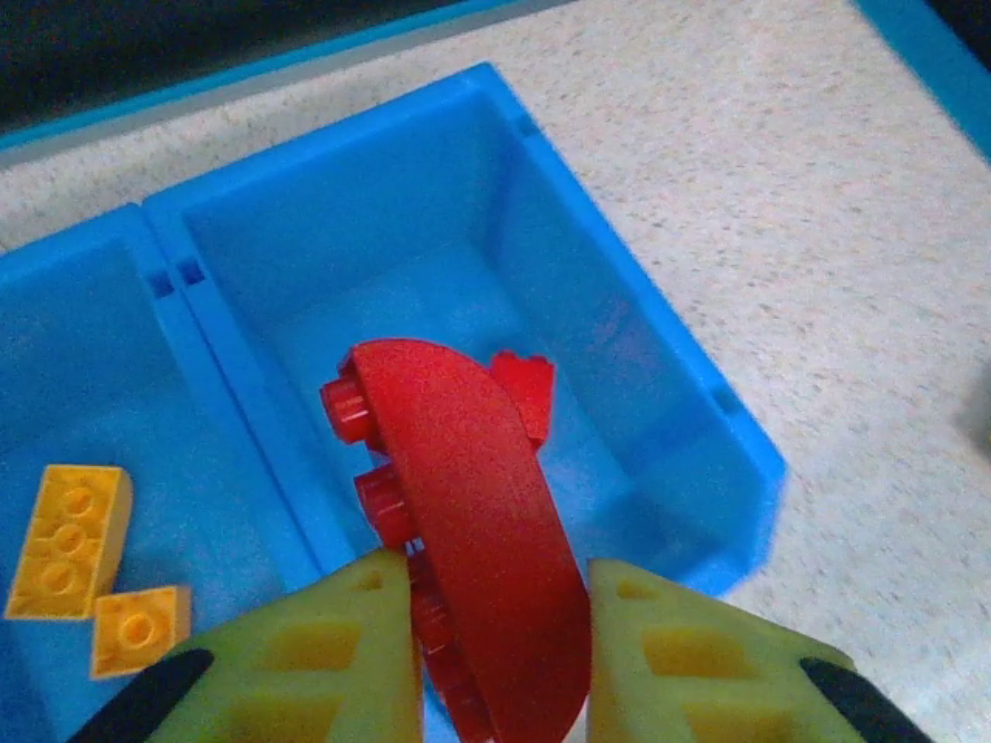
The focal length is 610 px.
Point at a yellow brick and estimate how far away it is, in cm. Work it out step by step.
Position in the image: (78, 530)
Edges: (53, 619), (95, 467)
Span in the image = √((95 − 53)² + (619 − 467)²) = 158 px
Real span ≈ 6.4 cm
Depth = focal length × real span ÷ span in the image = 610 × 6.4 ÷ 158 = 24.7 cm
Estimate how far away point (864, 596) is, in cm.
30.5
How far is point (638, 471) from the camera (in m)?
0.298
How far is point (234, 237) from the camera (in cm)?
24.8
